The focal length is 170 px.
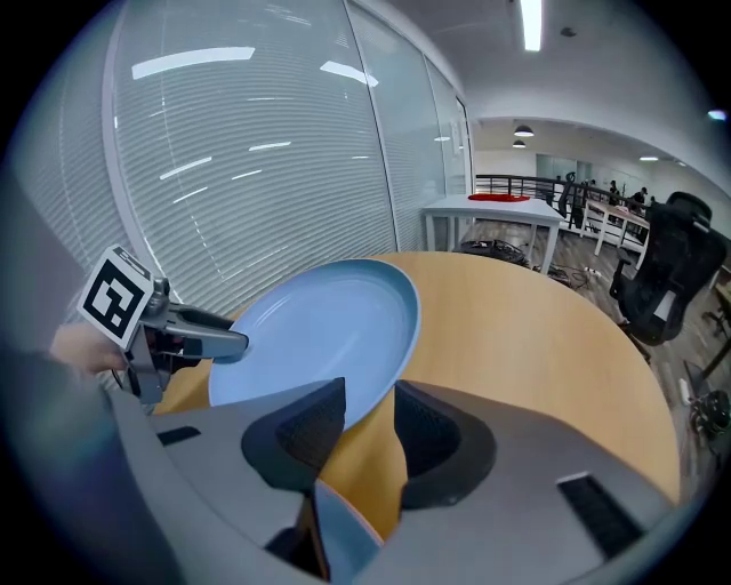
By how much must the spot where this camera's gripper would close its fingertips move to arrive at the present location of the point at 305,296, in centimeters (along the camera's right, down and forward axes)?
(-7.6, -4.9, 11.6)

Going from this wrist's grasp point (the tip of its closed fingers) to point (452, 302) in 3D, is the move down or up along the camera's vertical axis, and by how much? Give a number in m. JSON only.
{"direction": "up", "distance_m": 0.036}

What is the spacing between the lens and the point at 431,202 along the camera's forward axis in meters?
1.464

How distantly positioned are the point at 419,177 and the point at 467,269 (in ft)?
4.012

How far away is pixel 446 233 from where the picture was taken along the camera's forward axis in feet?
6.693

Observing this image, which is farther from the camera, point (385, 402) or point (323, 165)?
point (323, 165)

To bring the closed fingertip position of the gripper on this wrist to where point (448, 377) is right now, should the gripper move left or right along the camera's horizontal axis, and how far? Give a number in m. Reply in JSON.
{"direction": "right", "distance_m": 0.110}

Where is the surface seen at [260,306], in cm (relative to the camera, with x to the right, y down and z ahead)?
(-14.7, 1.9, 21.4)

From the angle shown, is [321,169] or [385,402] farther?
[321,169]

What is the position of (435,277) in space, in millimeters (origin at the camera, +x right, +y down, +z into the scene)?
(160, -38, 392)

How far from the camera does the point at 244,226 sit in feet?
1.604

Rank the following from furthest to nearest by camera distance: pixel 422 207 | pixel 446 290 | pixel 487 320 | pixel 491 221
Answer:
pixel 491 221 → pixel 422 207 → pixel 446 290 → pixel 487 320

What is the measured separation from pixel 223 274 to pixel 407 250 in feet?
3.868

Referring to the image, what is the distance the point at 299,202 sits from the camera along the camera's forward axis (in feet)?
2.012

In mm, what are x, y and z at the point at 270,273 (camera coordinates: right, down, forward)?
(-370, -74, 601)

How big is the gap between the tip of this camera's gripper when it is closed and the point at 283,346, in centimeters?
11.3

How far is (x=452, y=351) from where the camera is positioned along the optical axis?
0.744ft

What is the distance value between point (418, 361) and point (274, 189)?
2.267 ft

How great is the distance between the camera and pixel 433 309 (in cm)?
30.8

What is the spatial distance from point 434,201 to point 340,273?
67.39 inches

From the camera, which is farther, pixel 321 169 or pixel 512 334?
pixel 321 169

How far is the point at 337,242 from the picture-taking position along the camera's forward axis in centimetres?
81.0

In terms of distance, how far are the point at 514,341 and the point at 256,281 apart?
72.9cm

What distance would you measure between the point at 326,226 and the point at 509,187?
4.258 metres

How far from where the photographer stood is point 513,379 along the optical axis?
6.48 inches

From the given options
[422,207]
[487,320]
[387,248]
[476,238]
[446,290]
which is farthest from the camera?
[476,238]

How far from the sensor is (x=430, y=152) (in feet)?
4.196
